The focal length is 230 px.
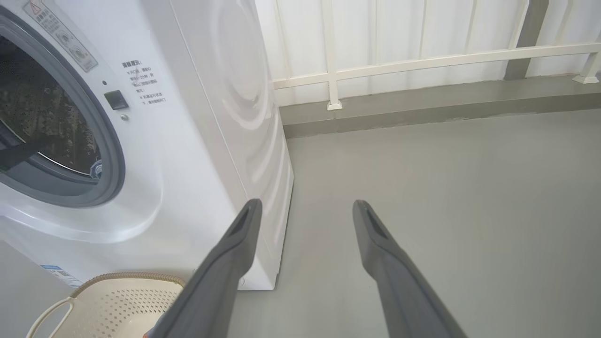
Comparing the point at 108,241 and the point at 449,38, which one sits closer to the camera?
the point at 108,241

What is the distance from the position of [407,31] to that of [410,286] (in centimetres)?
120.8

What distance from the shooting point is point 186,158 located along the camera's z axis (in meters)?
0.303

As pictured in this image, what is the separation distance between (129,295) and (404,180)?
821 mm

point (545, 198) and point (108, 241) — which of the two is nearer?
point (108, 241)

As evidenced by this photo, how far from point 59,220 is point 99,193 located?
16.2cm

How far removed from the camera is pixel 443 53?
0.991m

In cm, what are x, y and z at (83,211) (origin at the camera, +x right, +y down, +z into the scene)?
(-40.8, 4.7, 42.6)

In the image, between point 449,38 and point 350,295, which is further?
point 449,38

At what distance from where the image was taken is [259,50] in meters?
0.538

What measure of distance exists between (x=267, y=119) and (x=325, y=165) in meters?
0.402

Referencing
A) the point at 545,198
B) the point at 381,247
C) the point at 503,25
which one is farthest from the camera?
the point at 503,25

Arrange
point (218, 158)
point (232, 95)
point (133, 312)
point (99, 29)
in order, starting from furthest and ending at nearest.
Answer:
point (133, 312) → point (232, 95) → point (218, 158) → point (99, 29)

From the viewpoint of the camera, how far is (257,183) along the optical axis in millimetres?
460

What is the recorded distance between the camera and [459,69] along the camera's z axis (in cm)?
112.3

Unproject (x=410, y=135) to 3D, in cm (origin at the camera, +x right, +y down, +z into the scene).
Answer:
(47.0, -21.8, 97.6)

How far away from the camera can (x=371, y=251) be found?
8.4 centimetres

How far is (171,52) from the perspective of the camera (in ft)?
0.785

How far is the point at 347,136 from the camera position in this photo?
1.066m

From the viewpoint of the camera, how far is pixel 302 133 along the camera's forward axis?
3.690ft

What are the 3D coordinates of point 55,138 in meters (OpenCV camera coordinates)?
(-0.517, -0.102, 0.468)

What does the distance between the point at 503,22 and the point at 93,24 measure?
135.5cm

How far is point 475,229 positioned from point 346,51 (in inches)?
34.96
